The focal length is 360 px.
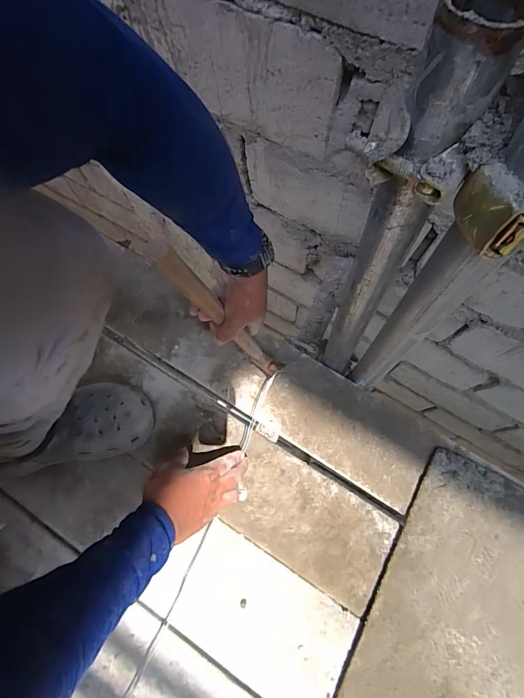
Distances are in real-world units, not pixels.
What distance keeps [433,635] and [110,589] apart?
480mm

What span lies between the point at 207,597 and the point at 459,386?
943mm

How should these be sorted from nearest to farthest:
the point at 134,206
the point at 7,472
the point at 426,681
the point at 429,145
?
the point at 429,145 → the point at 426,681 → the point at 7,472 → the point at 134,206

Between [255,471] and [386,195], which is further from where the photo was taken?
[255,471]

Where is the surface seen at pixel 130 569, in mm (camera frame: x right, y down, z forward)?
(-131, 221, 391)

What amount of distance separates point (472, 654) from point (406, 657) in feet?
0.31

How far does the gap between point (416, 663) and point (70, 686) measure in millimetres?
475

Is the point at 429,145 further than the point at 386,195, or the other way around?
the point at 386,195

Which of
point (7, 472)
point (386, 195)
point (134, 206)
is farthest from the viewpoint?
point (134, 206)

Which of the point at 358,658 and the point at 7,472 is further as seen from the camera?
the point at 7,472

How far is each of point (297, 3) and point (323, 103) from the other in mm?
130

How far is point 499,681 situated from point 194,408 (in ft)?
1.99

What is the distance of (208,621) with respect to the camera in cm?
59.2

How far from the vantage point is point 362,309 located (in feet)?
1.44

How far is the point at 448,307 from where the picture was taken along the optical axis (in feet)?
2.67

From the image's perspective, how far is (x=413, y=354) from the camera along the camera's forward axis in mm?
1124

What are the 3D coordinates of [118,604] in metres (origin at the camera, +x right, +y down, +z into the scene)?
(-0.138, 0.246, 0.377)

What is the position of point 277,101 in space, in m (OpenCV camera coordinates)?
(0.027, -0.421, 0.581)

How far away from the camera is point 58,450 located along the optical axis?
0.61 m

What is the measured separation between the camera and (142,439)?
25.51 inches

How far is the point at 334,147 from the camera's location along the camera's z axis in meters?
0.60

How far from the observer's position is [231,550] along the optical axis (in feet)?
2.04

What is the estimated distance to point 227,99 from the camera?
25.03 inches
